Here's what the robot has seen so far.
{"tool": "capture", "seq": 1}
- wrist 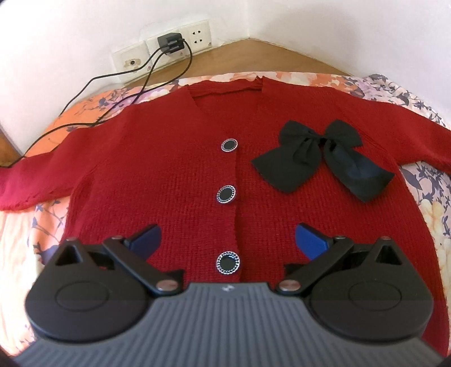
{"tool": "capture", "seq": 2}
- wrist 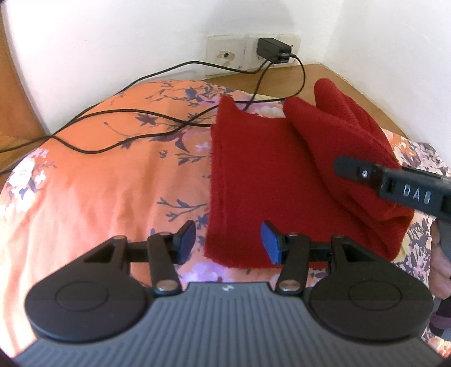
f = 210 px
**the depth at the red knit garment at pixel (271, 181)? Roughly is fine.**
22 cm.

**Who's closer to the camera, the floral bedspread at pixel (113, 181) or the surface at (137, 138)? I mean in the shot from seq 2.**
The floral bedspread at pixel (113, 181).

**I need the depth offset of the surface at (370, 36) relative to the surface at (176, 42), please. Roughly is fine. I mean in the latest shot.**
7 cm.

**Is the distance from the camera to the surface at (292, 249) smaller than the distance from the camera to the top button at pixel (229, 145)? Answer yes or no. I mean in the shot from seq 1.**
Yes.

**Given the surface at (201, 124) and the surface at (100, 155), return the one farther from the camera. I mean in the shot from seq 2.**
The surface at (201, 124).

